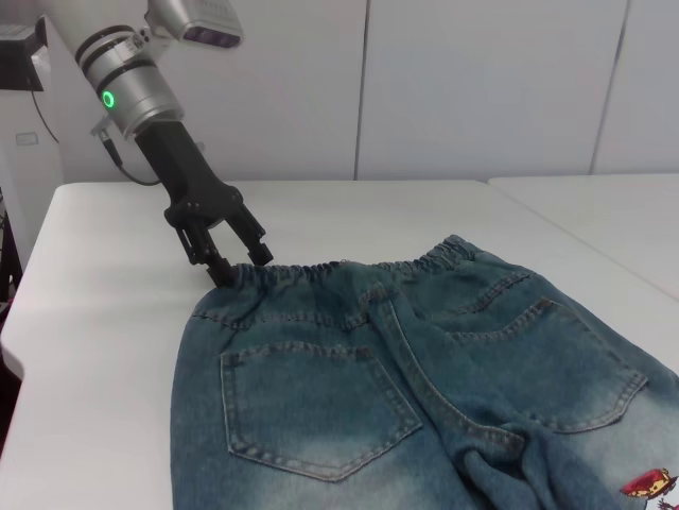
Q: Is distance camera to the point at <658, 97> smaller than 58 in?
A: Yes
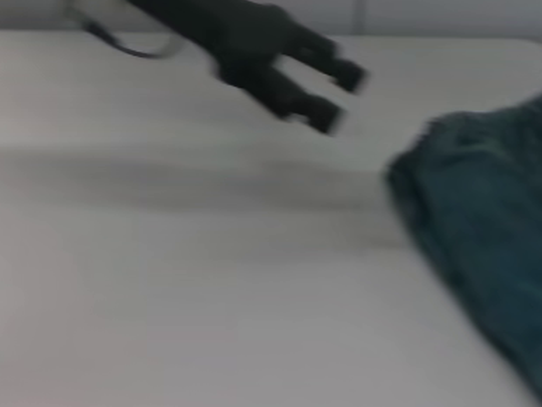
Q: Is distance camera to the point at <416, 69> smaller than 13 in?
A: No
